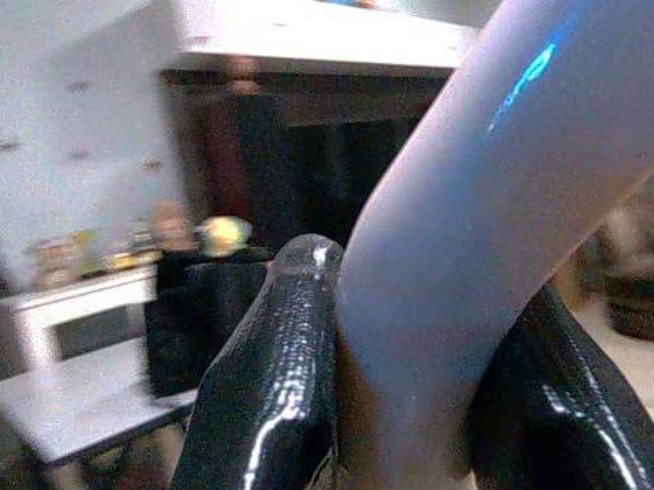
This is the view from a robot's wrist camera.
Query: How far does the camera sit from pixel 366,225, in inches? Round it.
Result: 3 in
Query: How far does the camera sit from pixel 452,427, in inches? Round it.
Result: 3 in
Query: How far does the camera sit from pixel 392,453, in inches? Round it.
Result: 3 in
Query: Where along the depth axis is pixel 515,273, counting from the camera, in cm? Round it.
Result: 6 cm
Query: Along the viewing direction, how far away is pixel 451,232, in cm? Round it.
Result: 6 cm
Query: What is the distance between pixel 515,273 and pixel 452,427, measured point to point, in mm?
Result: 24 mm
